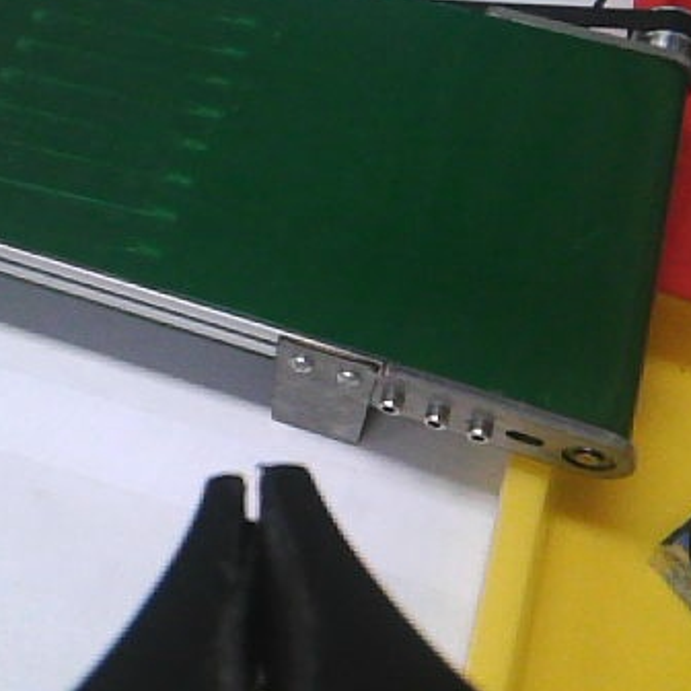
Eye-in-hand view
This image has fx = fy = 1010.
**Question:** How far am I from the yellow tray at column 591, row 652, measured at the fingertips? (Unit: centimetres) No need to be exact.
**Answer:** 27

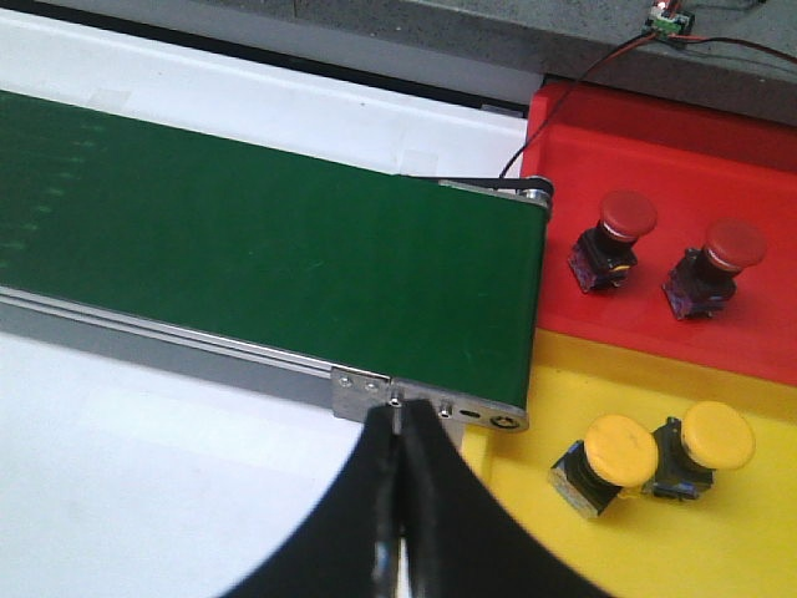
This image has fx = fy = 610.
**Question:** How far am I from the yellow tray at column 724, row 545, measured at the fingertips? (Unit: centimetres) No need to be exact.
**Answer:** 34

